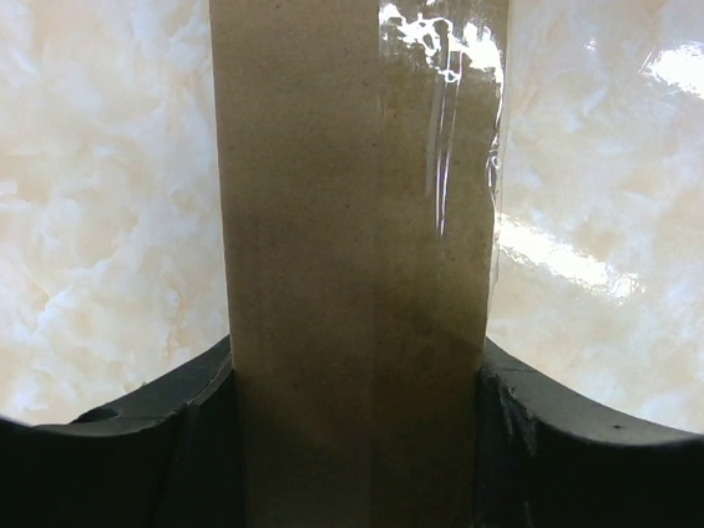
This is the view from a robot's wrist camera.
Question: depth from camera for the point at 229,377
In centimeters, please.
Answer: about 9.7 cm

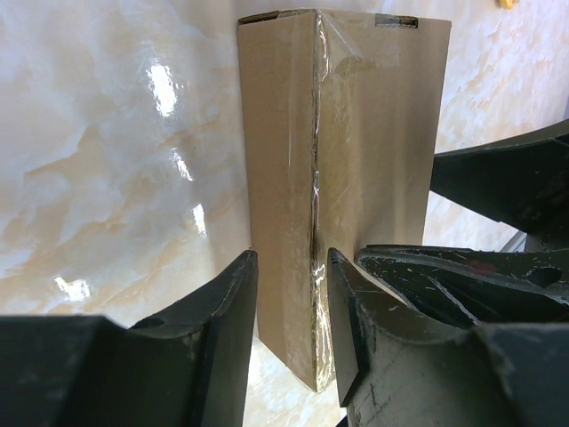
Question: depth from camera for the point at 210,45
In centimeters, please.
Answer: about 14.6 cm

